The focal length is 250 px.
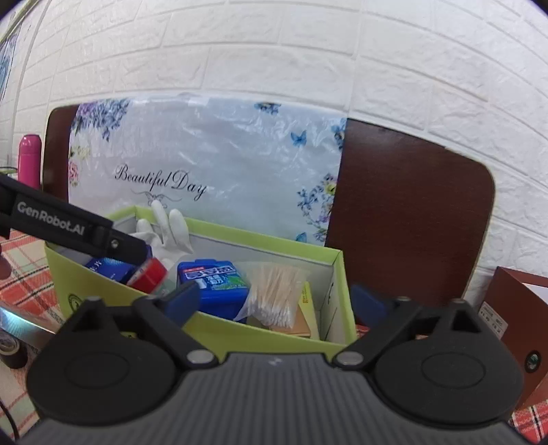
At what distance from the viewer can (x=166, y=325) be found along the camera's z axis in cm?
7.0

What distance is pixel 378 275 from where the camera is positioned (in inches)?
11.17

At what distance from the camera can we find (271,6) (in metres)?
0.259

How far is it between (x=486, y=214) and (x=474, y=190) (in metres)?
0.038

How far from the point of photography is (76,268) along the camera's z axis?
0.156m

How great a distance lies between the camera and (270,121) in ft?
0.904

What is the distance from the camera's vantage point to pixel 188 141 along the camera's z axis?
301 mm

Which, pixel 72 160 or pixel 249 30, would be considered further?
pixel 72 160

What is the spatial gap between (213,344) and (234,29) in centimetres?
37.5

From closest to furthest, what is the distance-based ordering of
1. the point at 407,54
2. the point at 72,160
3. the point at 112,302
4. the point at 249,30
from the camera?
the point at 112,302 → the point at 407,54 → the point at 249,30 → the point at 72,160

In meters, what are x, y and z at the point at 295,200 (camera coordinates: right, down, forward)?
(0.023, -0.026, 0.287)

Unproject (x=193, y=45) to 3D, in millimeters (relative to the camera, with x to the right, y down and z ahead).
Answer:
(-121, -262, 295)

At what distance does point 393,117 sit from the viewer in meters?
0.264

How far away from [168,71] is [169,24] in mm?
96

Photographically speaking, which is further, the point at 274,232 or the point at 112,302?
the point at 274,232

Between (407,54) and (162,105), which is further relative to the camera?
(162,105)

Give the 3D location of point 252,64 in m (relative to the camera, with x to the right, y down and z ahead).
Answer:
(-0.030, -0.207, 0.286)

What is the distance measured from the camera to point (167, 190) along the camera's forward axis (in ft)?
1.060

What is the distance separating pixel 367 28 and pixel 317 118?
154 millimetres

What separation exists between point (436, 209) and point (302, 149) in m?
0.172

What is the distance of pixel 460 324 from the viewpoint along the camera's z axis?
0.228 ft

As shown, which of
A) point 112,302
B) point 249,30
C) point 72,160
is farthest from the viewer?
point 72,160

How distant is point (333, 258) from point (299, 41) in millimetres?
277
